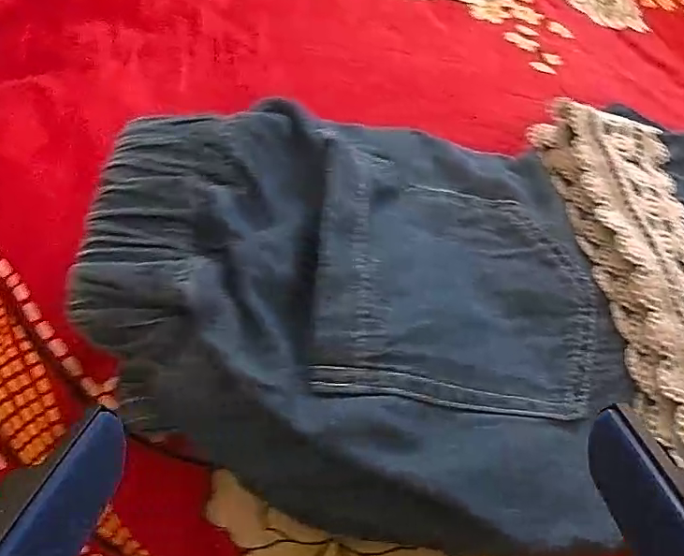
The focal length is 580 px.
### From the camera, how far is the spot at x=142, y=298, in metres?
Approximately 0.145 m.

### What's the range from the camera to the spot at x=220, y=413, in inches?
Approximately 5.6 in.

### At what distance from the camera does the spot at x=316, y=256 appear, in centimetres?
Approximately 17.4 cm.

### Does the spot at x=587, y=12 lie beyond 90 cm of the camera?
No.

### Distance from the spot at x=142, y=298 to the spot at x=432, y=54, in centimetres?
Approximately 26.0 cm.

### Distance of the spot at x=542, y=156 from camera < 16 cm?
No.

